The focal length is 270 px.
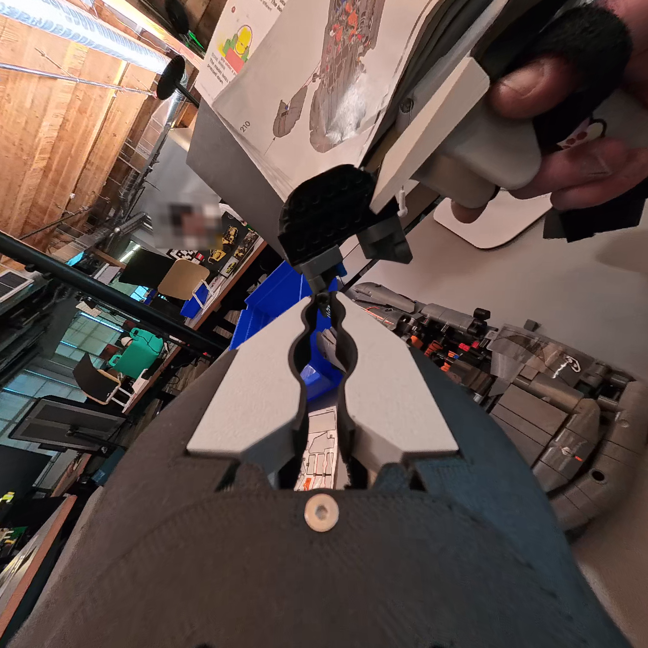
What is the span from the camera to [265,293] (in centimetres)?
61.0

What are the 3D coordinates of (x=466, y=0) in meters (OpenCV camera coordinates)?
(0.108, -0.245, 0.206)

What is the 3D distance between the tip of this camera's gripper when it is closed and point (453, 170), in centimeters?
10.2

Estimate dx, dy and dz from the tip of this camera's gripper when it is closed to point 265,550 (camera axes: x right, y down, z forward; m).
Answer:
(-0.010, 0.053, -0.107)

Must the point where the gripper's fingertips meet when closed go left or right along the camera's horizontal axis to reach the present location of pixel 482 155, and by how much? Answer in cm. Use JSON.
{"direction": "right", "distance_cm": 7.2}

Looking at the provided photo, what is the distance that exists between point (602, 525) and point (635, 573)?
0.021m

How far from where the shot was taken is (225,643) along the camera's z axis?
0.119 feet

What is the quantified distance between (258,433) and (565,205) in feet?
0.692

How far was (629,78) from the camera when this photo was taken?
0.125 metres

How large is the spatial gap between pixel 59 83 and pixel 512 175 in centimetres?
594.2

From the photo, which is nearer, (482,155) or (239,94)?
(482,155)

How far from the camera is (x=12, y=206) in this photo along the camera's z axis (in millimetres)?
3920

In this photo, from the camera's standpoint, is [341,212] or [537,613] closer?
[537,613]

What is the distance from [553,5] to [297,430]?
6.81 inches

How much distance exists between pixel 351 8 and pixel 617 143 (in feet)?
0.835

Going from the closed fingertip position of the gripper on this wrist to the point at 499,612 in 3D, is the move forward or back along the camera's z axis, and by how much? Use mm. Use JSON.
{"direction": "back", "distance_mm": 113}

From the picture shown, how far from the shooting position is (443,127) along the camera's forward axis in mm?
116

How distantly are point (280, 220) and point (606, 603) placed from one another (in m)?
0.263

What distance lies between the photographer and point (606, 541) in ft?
0.508

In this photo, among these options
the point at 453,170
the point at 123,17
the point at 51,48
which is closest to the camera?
the point at 453,170

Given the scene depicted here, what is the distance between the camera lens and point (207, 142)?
40.0 centimetres

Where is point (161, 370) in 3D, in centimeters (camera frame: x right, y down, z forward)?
(-132.8, 38.3, 222.6)

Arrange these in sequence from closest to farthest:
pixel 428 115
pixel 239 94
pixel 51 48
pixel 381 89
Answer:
pixel 428 115, pixel 381 89, pixel 239 94, pixel 51 48

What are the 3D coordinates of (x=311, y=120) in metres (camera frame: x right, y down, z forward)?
(-0.013, -0.219, 0.294)

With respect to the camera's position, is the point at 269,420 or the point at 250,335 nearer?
the point at 269,420

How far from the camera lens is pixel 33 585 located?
0.963 meters

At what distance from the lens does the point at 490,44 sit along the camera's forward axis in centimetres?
10.4
